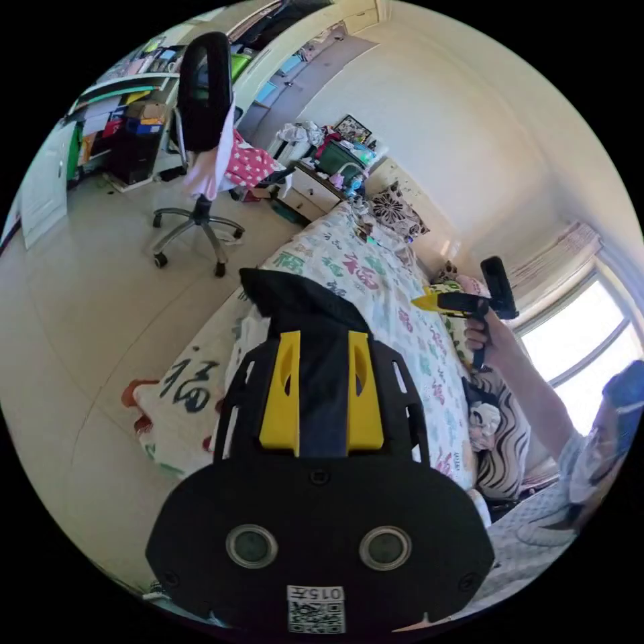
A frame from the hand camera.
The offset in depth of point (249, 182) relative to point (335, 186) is -35 inches.
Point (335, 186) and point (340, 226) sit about 32 inches from each other.
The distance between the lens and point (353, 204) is 58 inches.
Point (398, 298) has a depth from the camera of 39 inches.
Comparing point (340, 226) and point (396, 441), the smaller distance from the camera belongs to point (396, 441).
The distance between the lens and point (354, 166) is 54 inches.
